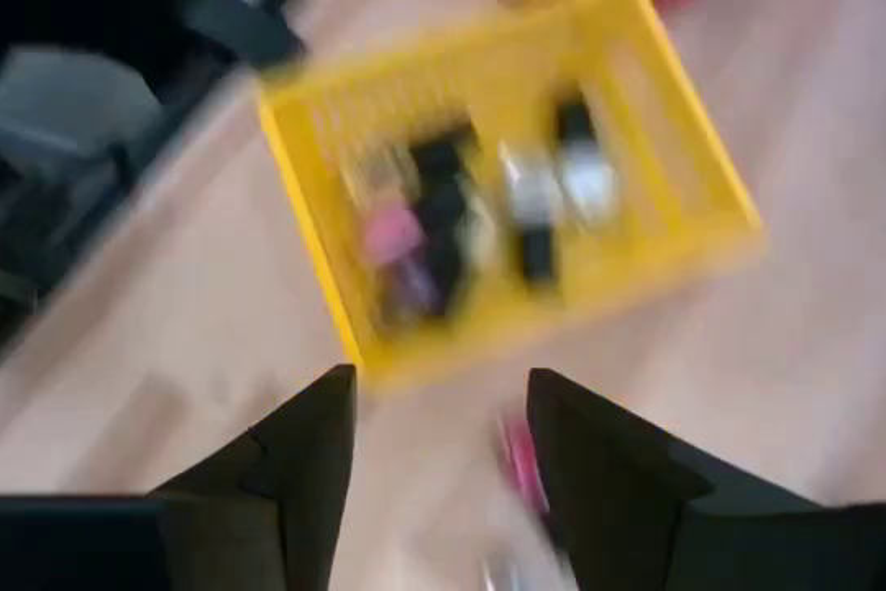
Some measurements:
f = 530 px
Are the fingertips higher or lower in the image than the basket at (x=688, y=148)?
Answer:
The fingertips are lower in the image.
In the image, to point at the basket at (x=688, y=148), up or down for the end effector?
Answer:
Shift up, then it points at the basket at (x=688, y=148).
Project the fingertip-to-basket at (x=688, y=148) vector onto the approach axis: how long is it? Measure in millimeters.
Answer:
About 107 millimeters along the axis.
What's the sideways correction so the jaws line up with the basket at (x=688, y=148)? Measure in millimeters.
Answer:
Best guess: 100 millimeters right.
